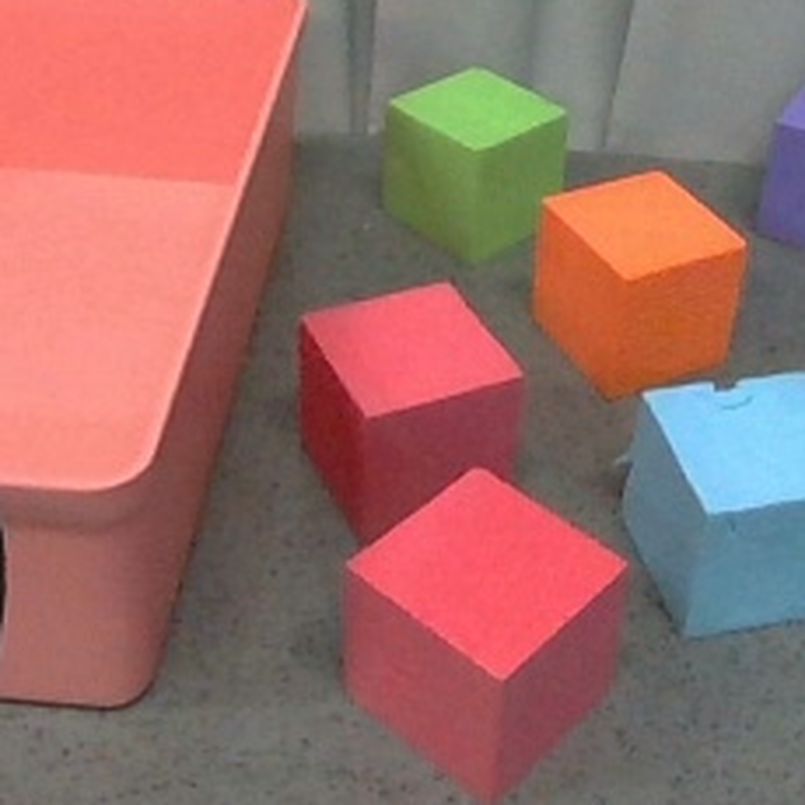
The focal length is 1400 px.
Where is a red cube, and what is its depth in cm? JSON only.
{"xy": [484, 607], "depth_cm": 38.9}
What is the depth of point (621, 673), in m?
0.449
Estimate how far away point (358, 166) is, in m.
0.720
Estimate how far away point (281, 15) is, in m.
0.635
